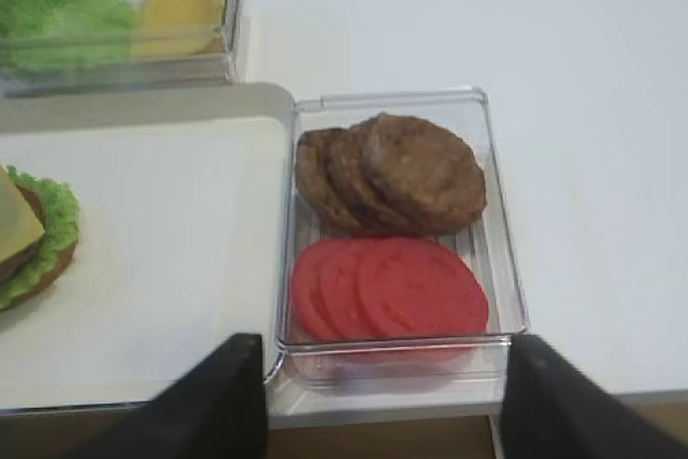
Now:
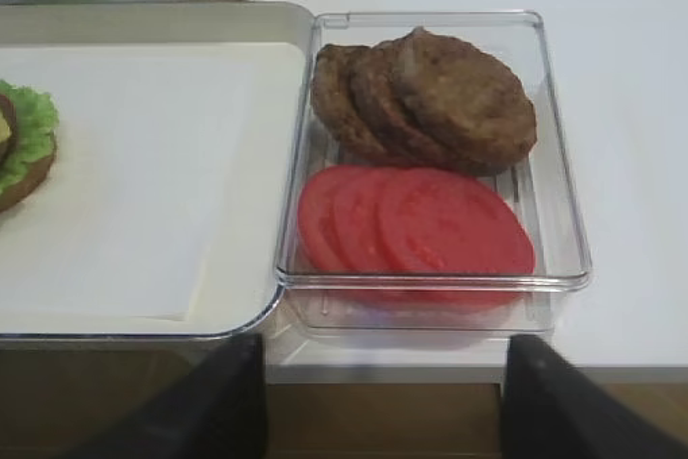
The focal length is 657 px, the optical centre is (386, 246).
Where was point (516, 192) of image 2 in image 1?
[472, 247]
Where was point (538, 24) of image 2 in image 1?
[484, 101]
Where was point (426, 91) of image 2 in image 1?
[392, 174]
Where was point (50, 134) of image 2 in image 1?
[73, 222]
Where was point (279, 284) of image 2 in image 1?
[280, 351]
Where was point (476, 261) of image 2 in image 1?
[441, 316]
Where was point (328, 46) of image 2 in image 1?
[307, 133]
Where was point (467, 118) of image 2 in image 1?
[426, 193]
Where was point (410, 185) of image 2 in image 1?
[383, 255]
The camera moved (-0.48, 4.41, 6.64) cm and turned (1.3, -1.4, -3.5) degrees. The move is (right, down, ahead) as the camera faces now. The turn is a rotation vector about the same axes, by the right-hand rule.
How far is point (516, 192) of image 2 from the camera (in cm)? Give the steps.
Same point in image 1: (472, 247)
Lens distortion: small
Corrected for the turn = (472, 247) rotated by (-1.3, 1.4, 3.5) degrees = (488, 268)
Parallax in y = 268 - 192 = 76 px
Pixels from centre = 268 - 246 = 22 px
Depth = (focal length × move down - pixels from centre × move ahead) / parallax = (657 × 4.41 - 22 × 6.64) / 76 = (2897.37 - 146.08) / 76 = 2751.29 / 76 = 36.2 cm
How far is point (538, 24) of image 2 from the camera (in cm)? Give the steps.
Same point in image 1: (484, 101)
Lens distortion: small
Corrected for the turn = (484, 101) rotated by (-1.3, 1.4, 3.5) degrees = (508, 123)
Parallax in y = 123 - 24 = 99 px
Pixels from centre = 123 - 246 = -123 px
Depth = (focal length × move down - pixels from centre × move ahead) / parallax = (657 × 4.41 - (-123) × 6.64) / 99 = (2897.37 - (-816.72)) / 99 = 3714.09 / 99 = 37.5 cm
